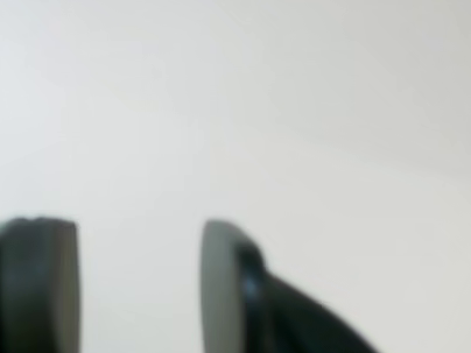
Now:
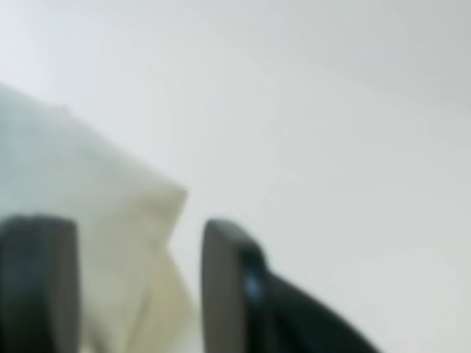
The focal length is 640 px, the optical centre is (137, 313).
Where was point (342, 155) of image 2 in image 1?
[272, 216]
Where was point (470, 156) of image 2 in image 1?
[403, 212]
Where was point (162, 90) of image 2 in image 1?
[87, 156]
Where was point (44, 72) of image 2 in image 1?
out of view
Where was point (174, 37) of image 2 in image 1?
[99, 102]
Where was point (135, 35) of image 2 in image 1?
[59, 100]
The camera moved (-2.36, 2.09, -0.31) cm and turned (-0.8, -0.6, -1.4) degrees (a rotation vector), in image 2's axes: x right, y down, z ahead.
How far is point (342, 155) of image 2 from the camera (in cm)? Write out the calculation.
Same point in image 1: (272, 216)
Lens distortion: small
With the camera's turn undone = (272, 216) rotated by (0.8, 0.6, 1.4) degrees = (282, 210)
Shift in x = 282 - 342 = -60 px
Pixels from centre = 282 - 137 = 145 px
Depth = (focal length · move right - pixels from centre · move ahead) / shift = (640 · (-2.36) - 145 · (-0.31)) / (-60) = (-1510.4 - (-44.95)) / (-60) = -1465.45 / (-60) = 24.4 cm
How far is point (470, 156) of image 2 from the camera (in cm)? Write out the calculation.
Same point in image 1: (403, 212)
Lens distortion: small
With the camera's turn undone = (403, 212) rotated by (0.8, 0.6, 1.4) degrees = (414, 209)
Shift in x = 414 - 470 = -56 px
Pixels from centre = 414 - 137 = 277 px
Depth = (focal length · move right - pixels from centre · move ahead) / shift = (640 · (-2.36) - 277 · (-0.31)) / (-56) = (-1510.4 - (-85.87)) / (-56) = -1424.53 / (-56) = 25.4 cm
